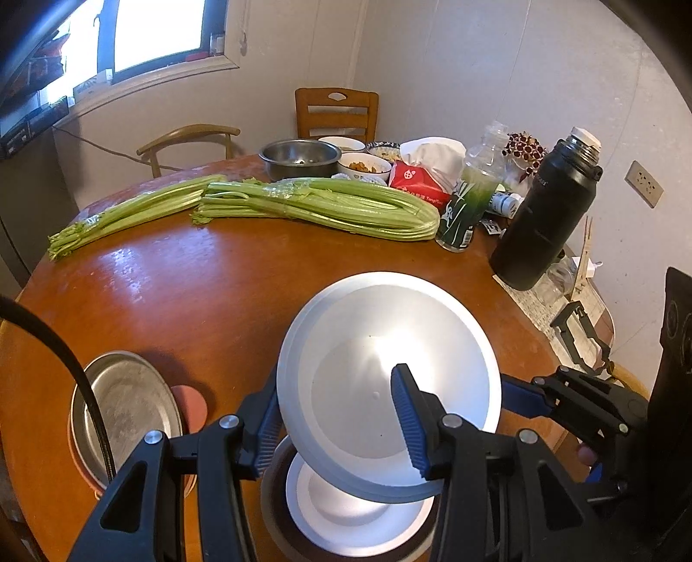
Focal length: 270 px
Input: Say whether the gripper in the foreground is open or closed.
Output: The gripper is open, with its fingers spread apart.
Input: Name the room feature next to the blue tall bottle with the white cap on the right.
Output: The bottle is black, not blue; a wall with an outlet is beside it.
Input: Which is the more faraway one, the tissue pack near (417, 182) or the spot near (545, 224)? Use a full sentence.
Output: Of the tissue pack near (417, 182) and the spot near (545, 224), the camera is farther from the tissue pack.
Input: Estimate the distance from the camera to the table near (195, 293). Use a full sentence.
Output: The range from the camera to the table near (195, 293) is 299 mm.
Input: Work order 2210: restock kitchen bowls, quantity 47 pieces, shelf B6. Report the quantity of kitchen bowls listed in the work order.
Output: The work order lists 47 pieces.
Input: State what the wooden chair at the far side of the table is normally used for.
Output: Sitting on.
